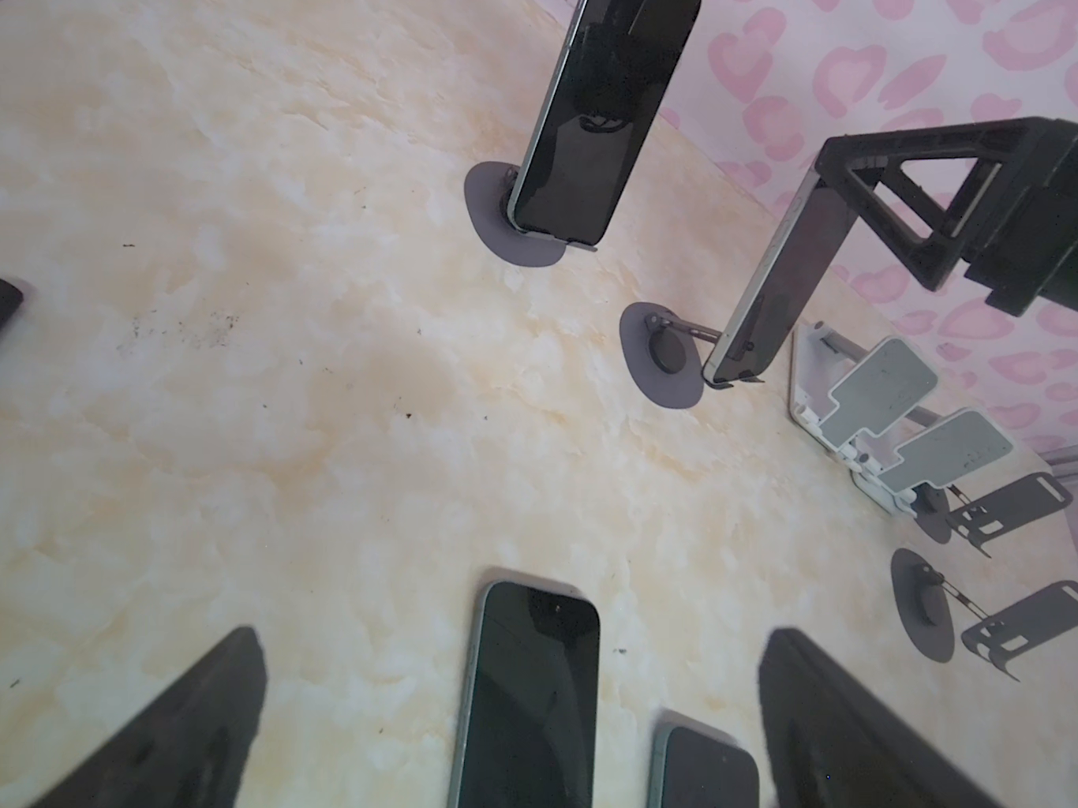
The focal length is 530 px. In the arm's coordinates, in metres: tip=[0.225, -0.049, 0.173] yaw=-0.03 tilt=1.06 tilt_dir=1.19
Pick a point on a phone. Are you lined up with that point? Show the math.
Phone: pixel (638, 3)
Going straight down, the gripper lands at: (305, 657)
Offset right in the picture ≈ 0.087 m
Offset up in the picture ≈ 0.283 m
Picture right, in the arm's axes = (cos(yaw), sin(yaw)) = (cos(-0.03), sin(-0.03)) = (1.000, -0.030)
Picture up, in the arm's axes = (-sin(yaw), cos(yaw)) = (0.030, 1.000)
Move = offset right × picture right + offset up × picture up = 0.087 × (1.000, -0.030) + 0.283 × (0.030, 1.000) = (0.095, 0.280) m
Goal = tip + move = (0.225, -0.049) + (0.095, 0.280) = (0.320, 0.231) m
Distance to move = √(0.095² + 0.280²) = 0.296 m
Lined up (within 0.02 m)? 0.296 ≥ 0.02, so no
